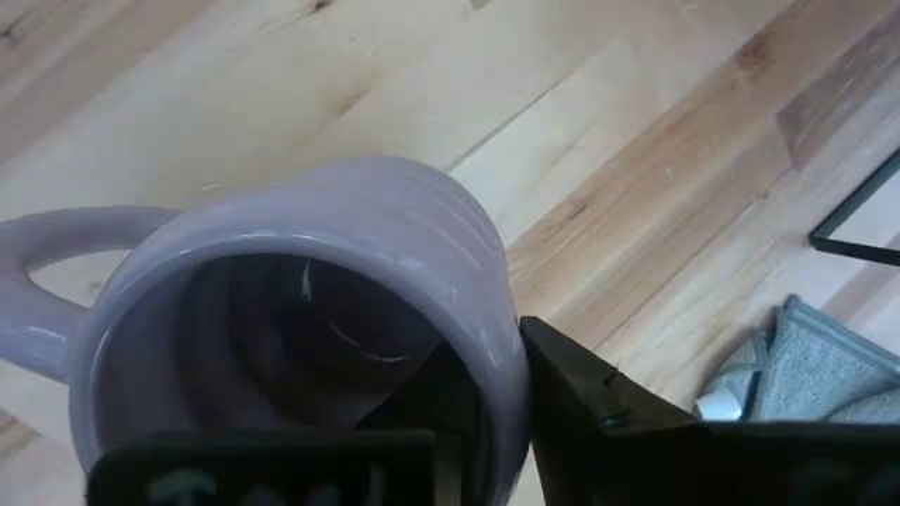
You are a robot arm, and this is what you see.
Suppose a toss meant for the handle located at (x=45, y=322) hit the mug located at (x=217, y=335) instead. Did it go wide to the left or right of the target, as seen by the camera?
Right
If the image were mirrored left to right before planning, on which side, right or left, would the handle located at (x=45, y=322) appear?
Right
From which side should air be blown at the mug located at (x=217, y=335) to move it away from the photo's middle, left or right?
Right
